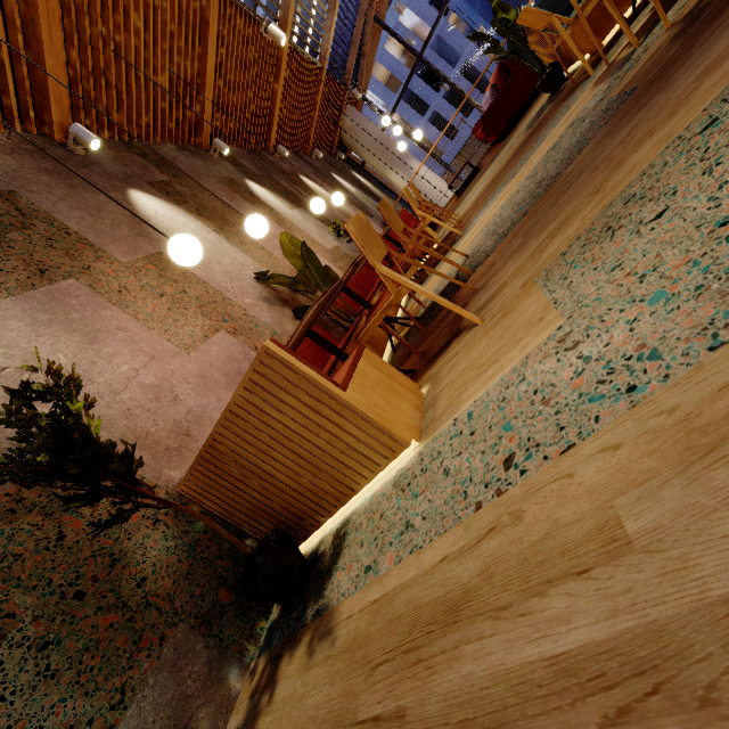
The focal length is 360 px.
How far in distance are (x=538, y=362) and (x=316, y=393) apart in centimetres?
87

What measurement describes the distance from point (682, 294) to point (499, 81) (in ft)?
25.2

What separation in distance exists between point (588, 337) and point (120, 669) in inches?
85.3

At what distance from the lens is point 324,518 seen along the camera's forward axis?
6.39 ft

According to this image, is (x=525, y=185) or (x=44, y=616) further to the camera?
(x=525, y=185)

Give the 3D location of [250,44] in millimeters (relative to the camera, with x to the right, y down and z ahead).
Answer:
(-2051, -5725, 6531)

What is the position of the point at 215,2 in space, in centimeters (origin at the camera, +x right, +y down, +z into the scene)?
(-215, -524, 528)

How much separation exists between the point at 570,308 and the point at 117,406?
249cm

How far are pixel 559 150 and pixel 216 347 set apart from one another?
3057 mm

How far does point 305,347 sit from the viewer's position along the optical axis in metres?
3.64

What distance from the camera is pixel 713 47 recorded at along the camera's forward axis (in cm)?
149

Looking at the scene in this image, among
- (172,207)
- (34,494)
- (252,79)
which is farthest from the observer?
(252,79)

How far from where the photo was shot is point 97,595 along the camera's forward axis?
1.62 metres

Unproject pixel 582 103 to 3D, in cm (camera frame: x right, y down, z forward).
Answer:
(177, -212, 296)

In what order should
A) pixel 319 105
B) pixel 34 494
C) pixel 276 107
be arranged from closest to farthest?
1. pixel 34 494
2. pixel 276 107
3. pixel 319 105

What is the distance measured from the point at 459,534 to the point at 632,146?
178 centimetres

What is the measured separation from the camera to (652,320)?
872 millimetres

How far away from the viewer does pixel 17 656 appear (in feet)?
4.51

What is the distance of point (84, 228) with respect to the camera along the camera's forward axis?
10.5 ft

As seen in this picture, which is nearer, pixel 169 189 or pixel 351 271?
pixel 351 271

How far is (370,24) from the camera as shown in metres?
12.0

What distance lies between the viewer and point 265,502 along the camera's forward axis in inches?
77.9

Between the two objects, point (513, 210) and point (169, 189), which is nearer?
point (513, 210)
